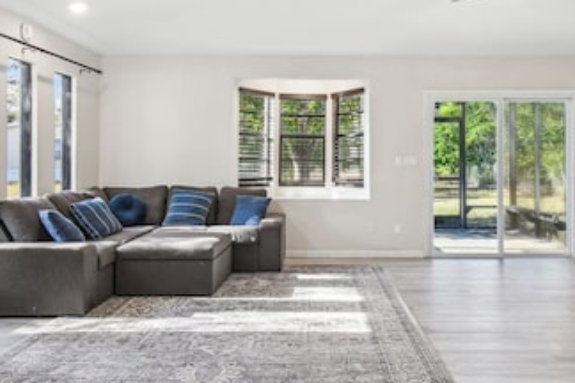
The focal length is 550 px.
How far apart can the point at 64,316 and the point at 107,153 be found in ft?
9.90

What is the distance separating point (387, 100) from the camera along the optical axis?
685 cm

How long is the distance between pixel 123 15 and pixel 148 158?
1947 millimetres

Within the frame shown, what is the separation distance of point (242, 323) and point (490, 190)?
412 cm

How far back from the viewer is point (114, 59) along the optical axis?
22.9ft

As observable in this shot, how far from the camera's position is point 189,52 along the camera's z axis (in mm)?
6838

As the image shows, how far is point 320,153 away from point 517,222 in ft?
9.12

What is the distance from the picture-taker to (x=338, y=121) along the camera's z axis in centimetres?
769

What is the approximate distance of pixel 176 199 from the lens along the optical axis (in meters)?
6.42

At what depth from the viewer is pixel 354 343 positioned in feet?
12.1

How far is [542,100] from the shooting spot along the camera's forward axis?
22.3ft

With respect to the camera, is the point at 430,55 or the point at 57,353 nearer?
the point at 57,353

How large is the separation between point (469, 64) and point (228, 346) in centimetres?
489

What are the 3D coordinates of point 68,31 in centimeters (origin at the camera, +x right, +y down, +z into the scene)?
(-230, -171, 589)

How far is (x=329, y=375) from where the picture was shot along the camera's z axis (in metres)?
3.15

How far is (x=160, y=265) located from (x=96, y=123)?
2.70m

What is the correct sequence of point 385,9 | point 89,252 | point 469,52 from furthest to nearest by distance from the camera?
1. point 469,52
2. point 385,9
3. point 89,252

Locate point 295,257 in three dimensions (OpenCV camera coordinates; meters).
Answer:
(0.12, 0.82, 6.97)

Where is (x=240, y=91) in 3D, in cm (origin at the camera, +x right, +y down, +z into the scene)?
(-61, -134, 727)

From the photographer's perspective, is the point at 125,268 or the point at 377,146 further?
the point at 377,146

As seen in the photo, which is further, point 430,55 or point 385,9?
point 430,55

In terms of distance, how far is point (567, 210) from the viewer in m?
6.85

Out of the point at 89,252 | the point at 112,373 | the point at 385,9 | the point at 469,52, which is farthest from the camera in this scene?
the point at 469,52
